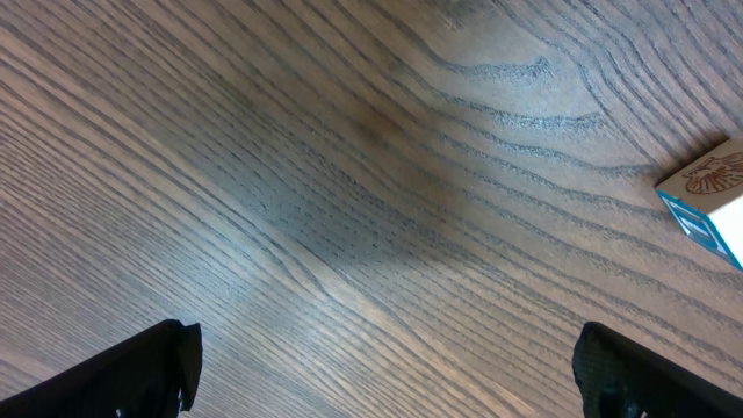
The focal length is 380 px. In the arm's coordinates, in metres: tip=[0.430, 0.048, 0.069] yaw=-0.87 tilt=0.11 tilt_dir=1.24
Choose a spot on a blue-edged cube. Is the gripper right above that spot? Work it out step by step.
Blue-edged cube: at (700, 193)
Spot straight below the gripper: (379, 226)
Gap right in the image ≈ 0.112 m
Gap up in the image ≈ 0.026 m
Image right, in the arm's axes = (cos(yaw), sin(yaw)) = (cos(-0.87), sin(-0.87)) = (0.645, -0.764)
Image up, in the arm's axes = (-sin(yaw), cos(yaw)) = (0.764, 0.645)
Move = gap right × image right + gap up × image up = 0.112 × (0.645, -0.764) + 0.026 × (0.764, 0.645) = (0.092, -0.069) m
Goal = tip + move = (0.430, 0.048) + (0.092, -0.069) = (0.522, -0.021) m
Length of the move = √(0.092² + (-0.069)²) = 0.115 m
Lined up (within 0.02 m)? 0.115 ≥ 0.02, so no
